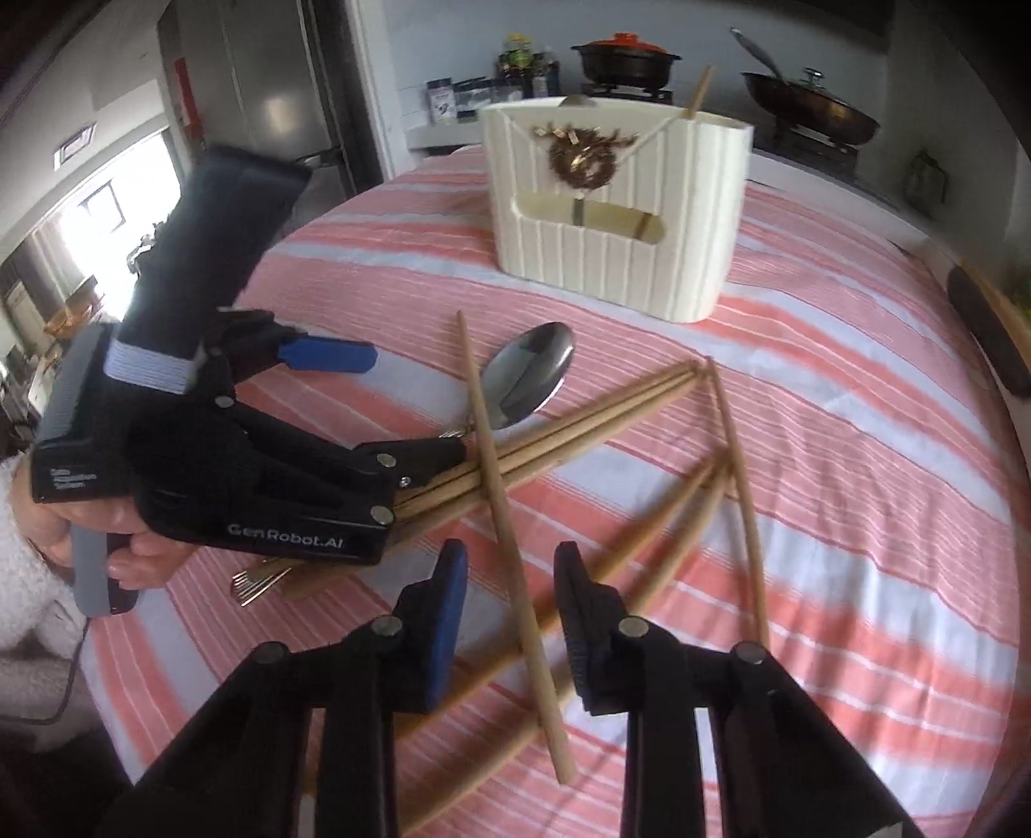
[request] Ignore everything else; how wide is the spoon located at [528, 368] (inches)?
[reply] 2.0 in
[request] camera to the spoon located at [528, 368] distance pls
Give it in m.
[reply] Roughly 0.180 m.
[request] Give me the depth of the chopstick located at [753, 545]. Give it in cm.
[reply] 13.2 cm, roughly.
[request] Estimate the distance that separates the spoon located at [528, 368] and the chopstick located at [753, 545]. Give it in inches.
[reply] About 4.9 in, straight-line.
